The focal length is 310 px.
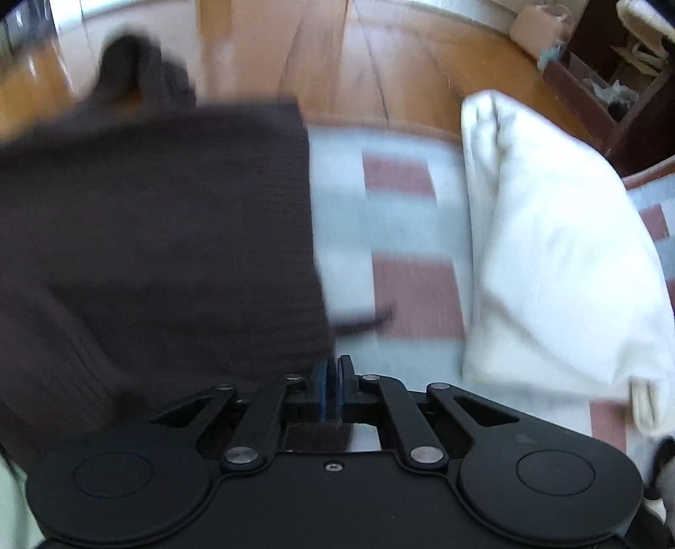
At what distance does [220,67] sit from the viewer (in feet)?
1.237

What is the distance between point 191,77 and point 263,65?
0.114 m

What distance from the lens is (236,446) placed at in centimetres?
6.0

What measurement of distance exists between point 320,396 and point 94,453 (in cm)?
7.0

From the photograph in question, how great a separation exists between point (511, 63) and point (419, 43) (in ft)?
1.247

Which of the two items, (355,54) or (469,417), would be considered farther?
(355,54)

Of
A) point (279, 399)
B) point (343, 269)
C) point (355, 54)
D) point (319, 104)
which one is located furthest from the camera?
point (355, 54)

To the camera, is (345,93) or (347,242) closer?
(347,242)

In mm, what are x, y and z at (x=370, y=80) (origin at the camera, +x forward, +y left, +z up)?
(393, -62, 326)

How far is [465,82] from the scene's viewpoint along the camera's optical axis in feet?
1.506

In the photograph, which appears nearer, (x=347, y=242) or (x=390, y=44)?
(x=347, y=242)

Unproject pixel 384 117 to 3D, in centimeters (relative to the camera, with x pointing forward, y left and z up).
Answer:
(34.5, -6.9, 22.4)

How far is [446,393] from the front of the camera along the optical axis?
0.284ft

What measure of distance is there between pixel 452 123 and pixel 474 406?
40.8 cm

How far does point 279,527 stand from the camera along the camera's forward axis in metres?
0.040

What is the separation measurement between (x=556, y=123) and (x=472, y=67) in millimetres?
226

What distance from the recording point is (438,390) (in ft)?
0.290

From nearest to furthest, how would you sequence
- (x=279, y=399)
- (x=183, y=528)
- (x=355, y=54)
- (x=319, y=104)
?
(x=183, y=528), (x=279, y=399), (x=319, y=104), (x=355, y=54)

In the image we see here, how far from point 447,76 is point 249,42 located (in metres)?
0.377

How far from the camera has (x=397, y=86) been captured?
39.5 centimetres

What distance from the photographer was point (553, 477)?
0.043 meters

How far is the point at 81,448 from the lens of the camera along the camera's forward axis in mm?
48

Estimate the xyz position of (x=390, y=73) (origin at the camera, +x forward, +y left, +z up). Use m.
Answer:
(0.416, -0.099, 0.365)
